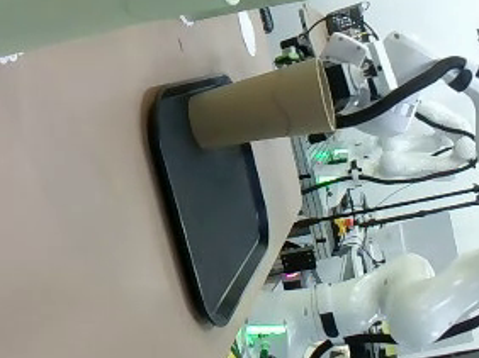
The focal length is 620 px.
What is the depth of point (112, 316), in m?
0.456
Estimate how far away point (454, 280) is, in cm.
106.4
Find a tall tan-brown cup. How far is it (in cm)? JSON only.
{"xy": [279, 102], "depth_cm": 64.7}
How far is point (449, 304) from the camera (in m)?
1.057
